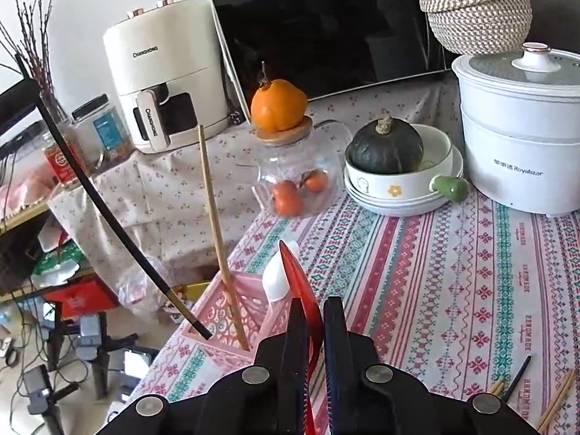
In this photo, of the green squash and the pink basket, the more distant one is the green squash.
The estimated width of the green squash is 4 in.
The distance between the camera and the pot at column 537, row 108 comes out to 12 in.
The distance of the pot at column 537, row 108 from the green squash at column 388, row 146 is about 8 in.
